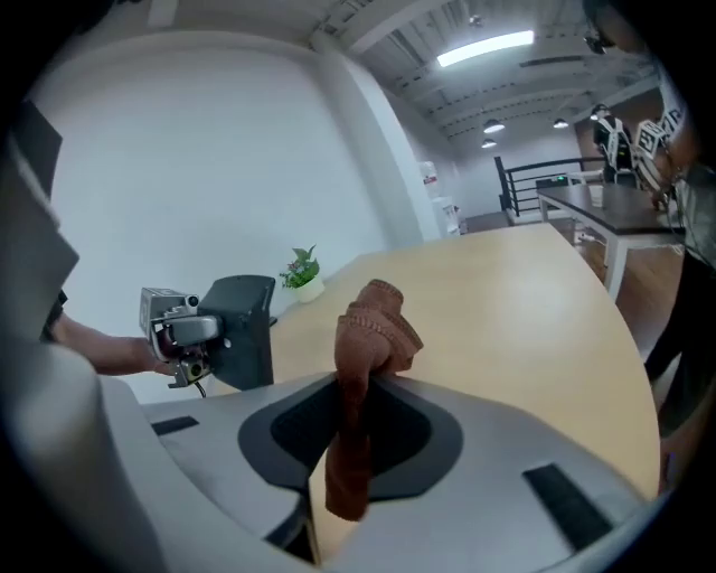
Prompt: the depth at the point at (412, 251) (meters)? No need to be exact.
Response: Approximately 0.74m

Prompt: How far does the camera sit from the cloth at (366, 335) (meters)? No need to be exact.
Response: Approximately 0.10m

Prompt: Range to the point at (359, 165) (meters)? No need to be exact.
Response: Approximately 1.18m

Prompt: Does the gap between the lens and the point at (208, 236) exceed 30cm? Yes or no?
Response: Yes

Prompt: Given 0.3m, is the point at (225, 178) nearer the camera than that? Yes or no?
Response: No

